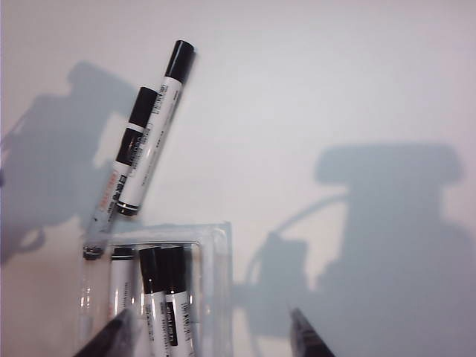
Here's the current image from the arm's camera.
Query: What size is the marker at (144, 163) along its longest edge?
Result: roughly 5.6 in
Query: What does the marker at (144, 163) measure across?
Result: roughly 0.6 in
